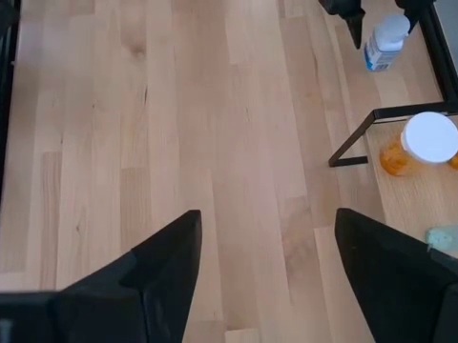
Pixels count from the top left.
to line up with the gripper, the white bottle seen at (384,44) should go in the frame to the left.
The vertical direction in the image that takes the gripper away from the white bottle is down.
